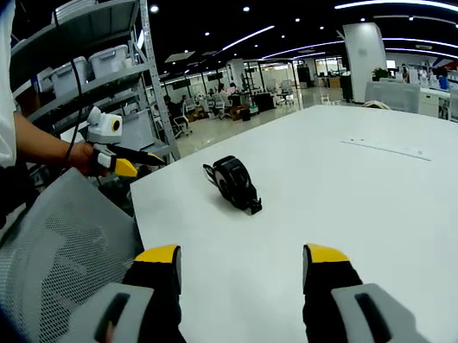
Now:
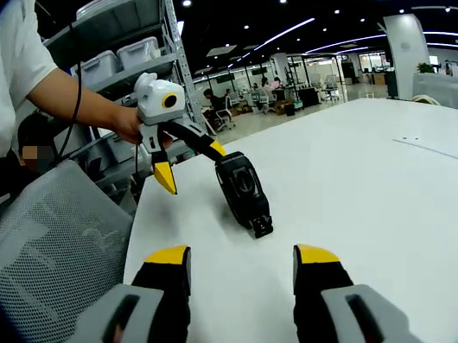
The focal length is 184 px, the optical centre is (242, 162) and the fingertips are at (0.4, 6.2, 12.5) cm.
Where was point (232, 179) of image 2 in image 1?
[231, 174]
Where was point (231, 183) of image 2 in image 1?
[231, 178]
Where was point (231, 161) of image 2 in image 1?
[229, 162]
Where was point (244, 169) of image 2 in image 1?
[239, 167]
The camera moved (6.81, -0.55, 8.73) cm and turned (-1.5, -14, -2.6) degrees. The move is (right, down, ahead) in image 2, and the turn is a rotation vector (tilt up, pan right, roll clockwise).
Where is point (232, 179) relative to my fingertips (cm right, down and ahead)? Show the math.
In image 1: (231, 174)
Lens distortion: small
Corrected for the turn = (231, 174) rotated by (1.5, 14, 2.6) degrees = (276, 170)
Disparity in x = 276 − 232 = 44 px
Pixels from centre = 276 − 242 = 34 px
Depth = (focal length × move right − pixels from centre × move ahead) / disparity = (184 × 6.81 − 34 × 8.73) / 44 = (1253.04 − 296.82) / 44 = 956.22 / 44 = 21.7 cm
Right of the camera = (x − centre x) × depth / focal length = (232 − 242) × 21.7 / 184 = -1.2 cm
Down from the camera = (y − centre y) × depth / focal length = (179 − 162) × 21.7 / 184 = 2.0 cm
From the fingertips = (right, down, depth) − fingertips = (-1.2, 2.0, 21.7) − (0.4, 6.2, 12.5) = (-1.6, -4.2, 9.2) cm
Between the fingers? no
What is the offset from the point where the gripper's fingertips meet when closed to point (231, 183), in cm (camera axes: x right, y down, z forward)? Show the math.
In image 1: (231, 178)
Lens distortion: small
Corrected for the turn = (231, 178) rotated by (1.5, 14, 2.6) degrees = (276, 174)
Disparity in x = 276 − 231 = 45 px
Pixels from centre = 276 − 242 = 34 px
Depth = (focal length × move right − pixels from centre × move ahead) / disparity = (184 × 6.81 − 34 × 8.73) / 45 = (1253.04 − 296.82) / 45 = 956.22 / 45 = 21.2 cm
Right of the camera = (x − centre x) × depth / focal length = (231 − 242) × 21.2 / 184 = -1.3 cm
Down from the camera = (y − centre y) × depth / focal length = (183 − 162) × 21.2 / 184 = 2.4 cm
From the fingertips = (right, down, depth) − fingertips = (-1.3, 2.4, 21.2) − (0.4, 6.2, 12.5) = (-1.7, -3.8, 8.7) cm
Between the fingers? no
